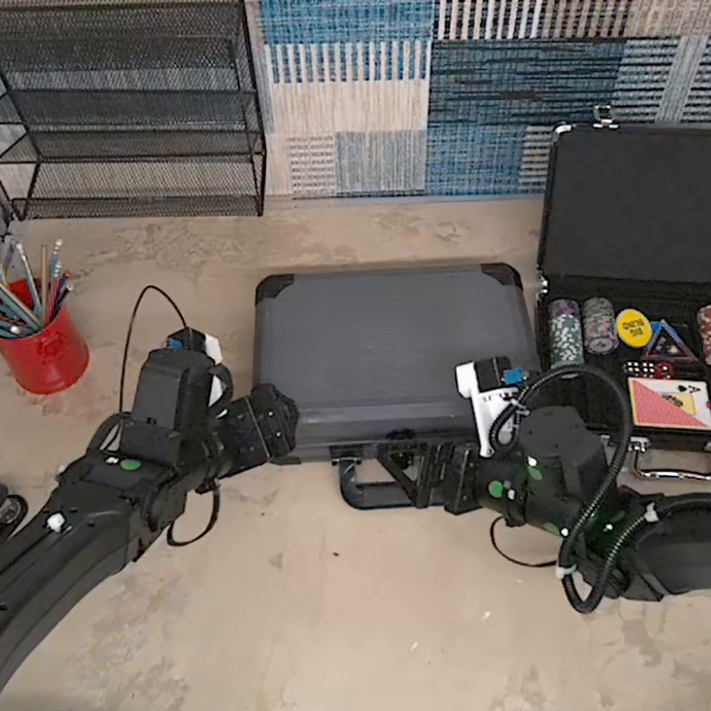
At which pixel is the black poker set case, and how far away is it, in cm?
(672, 246), 105.9 cm
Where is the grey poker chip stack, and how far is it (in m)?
(597, 313), 1.050 m
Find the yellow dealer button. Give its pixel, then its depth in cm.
(634, 328), 105.3 cm
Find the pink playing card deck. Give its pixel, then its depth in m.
(680, 403), 0.983 m
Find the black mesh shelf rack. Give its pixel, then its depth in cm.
(104, 83), 110.9 cm
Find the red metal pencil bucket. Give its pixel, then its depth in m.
(50, 359), 0.978 m
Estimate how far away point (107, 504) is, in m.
0.59
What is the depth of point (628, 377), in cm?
101.1
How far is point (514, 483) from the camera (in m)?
0.77
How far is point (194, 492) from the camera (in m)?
0.76
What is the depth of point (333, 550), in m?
0.91
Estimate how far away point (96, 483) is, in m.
0.62
